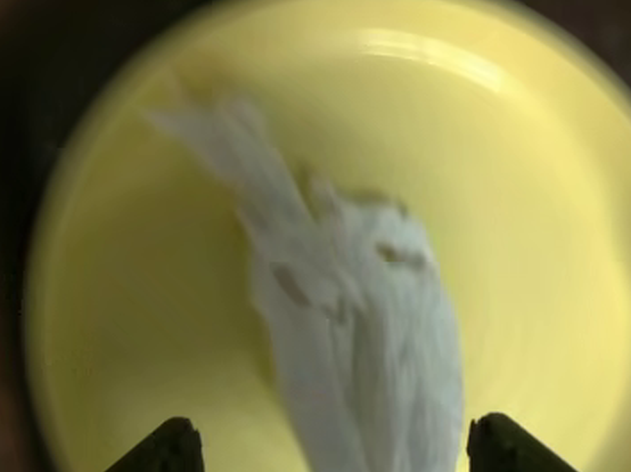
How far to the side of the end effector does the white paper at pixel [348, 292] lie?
0.5 cm to the right.

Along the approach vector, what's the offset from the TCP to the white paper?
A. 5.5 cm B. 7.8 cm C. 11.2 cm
A

